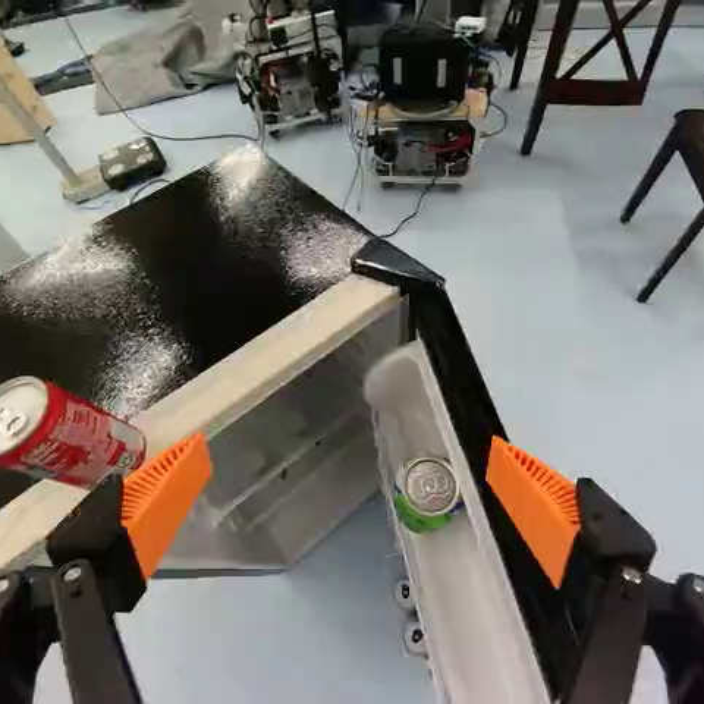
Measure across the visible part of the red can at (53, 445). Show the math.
True size ≈ 6.6 cm
Edge pixels: (41, 479), (72, 395)
Size in pixels = √((72 - 41)² + (479 - 395)²) = 90 px
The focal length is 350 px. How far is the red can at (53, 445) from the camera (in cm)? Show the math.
Depth = focal length × true size / size in pixels = 350 × 6.6 / 90 = 25.7 cm
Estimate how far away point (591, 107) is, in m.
1.93
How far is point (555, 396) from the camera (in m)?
1.11
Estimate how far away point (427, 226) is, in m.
1.59
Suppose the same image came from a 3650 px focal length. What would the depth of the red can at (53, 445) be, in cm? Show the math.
Depth = focal length × true size / size in pixels = 3650 × 6.6 / 90 = 267.7 cm
